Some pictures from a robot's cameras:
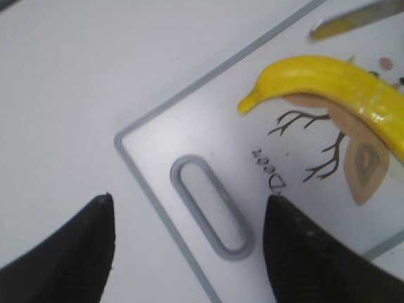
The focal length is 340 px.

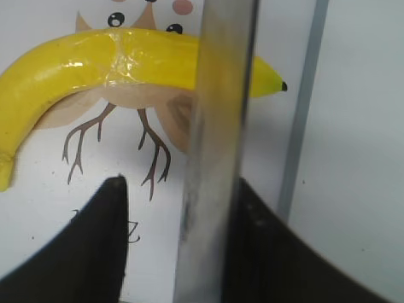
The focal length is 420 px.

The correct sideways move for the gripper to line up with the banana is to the left.
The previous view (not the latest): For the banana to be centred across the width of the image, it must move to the left.
